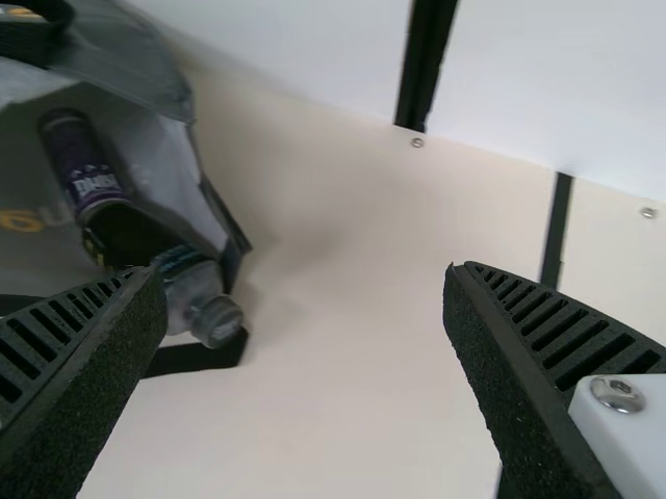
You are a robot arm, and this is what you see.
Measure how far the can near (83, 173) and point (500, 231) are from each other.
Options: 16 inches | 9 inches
16 inches
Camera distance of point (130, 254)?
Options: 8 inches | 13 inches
13 inches
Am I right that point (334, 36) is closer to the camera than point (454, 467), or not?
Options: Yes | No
No
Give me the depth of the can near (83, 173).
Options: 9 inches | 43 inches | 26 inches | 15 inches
15 inches
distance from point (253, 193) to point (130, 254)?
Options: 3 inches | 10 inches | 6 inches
6 inches
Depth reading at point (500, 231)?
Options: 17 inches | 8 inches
17 inches
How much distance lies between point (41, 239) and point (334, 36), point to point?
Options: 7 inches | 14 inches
14 inches
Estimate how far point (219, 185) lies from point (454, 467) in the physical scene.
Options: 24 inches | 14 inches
14 inches
